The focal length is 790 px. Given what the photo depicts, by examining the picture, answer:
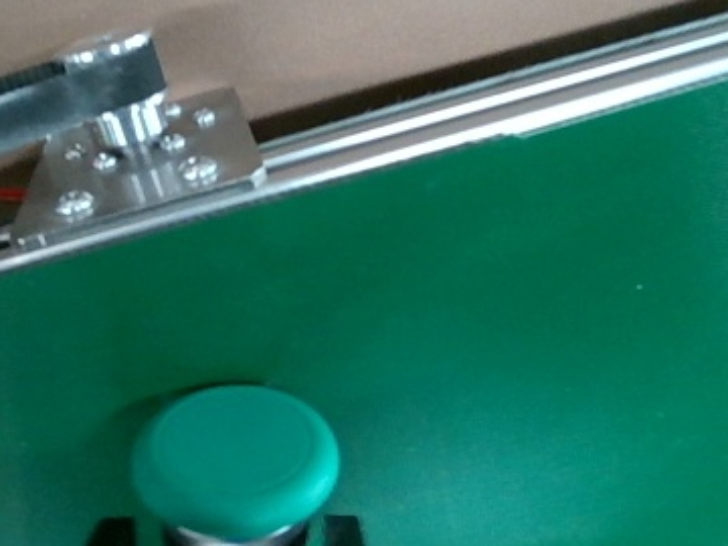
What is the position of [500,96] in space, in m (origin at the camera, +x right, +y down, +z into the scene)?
(0.027, -0.036, 0.162)

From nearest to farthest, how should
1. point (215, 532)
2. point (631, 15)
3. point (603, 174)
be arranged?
point (215, 532), point (603, 174), point (631, 15)

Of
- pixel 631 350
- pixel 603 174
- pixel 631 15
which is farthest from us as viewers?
pixel 631 15

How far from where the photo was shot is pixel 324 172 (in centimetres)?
14.4

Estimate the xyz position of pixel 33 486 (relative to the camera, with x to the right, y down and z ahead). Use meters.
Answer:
(-0.070, 0.045, 0.159)

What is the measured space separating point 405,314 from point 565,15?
0.343 ft

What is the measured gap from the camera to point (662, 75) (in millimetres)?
154

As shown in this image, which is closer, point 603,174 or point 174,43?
point 603,174

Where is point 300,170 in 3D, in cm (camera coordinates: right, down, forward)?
(-1.2, -1.9, 14.6)

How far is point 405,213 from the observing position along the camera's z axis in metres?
0.15

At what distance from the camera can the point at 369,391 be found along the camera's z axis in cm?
16.9

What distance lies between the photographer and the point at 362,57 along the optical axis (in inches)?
8.08

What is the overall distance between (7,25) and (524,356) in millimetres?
142

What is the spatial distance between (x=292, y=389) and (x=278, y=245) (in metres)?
0.03

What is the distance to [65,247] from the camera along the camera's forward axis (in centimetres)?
13.7

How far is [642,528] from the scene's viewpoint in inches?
8.26

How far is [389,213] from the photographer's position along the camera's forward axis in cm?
15.0

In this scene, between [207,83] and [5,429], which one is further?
[207,83]

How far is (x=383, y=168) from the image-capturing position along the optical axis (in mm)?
146

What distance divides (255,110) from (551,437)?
10.9 cm

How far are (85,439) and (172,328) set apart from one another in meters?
0.03

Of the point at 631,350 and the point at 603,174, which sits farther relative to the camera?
the point at 631,350

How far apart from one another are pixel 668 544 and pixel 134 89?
0.581 ft
